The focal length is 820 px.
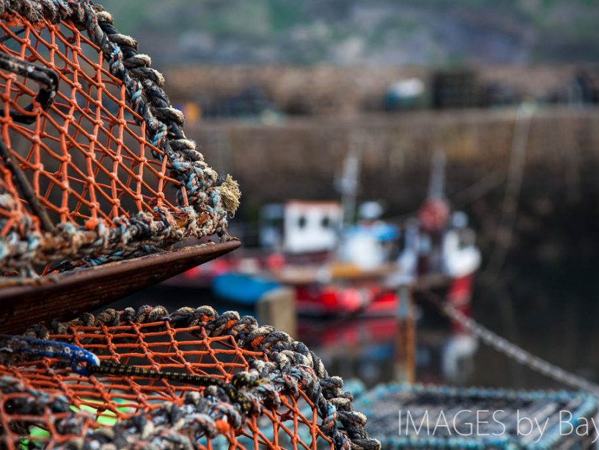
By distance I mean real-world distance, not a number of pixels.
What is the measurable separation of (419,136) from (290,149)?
315cm

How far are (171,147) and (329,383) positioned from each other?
2.13ft

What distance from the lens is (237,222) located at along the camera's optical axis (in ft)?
59.7

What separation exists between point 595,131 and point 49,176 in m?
20.7

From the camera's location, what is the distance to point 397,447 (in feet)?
11.6

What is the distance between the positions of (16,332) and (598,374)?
10775 mm

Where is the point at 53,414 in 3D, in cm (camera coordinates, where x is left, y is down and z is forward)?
(42, 32, 139)

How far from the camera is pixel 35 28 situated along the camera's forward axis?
5.87 ft

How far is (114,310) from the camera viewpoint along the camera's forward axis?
198 cm

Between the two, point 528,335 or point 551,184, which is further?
point 551,184

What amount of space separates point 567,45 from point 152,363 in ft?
120

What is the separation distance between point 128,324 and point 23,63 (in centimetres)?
72

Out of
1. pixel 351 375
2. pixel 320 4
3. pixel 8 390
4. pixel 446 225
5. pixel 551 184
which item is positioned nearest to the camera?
pixel 8 390

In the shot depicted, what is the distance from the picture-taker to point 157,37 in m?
32.8

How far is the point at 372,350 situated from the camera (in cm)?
1302

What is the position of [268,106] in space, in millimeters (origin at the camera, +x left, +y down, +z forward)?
(827, -3171, 21963)

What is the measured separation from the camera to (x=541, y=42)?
117 feet

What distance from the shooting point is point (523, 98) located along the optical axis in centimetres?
2407

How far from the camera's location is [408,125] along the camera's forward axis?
1986 centimetres

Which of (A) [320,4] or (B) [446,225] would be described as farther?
(A) [320,4]

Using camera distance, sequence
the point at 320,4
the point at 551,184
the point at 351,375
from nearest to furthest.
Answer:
the point at 351,375, the point at 551,184, the point at 320,4

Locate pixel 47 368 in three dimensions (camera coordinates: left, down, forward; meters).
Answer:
(0.52, 0.30, 1.70)

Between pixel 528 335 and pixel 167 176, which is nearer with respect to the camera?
pixel 167 176
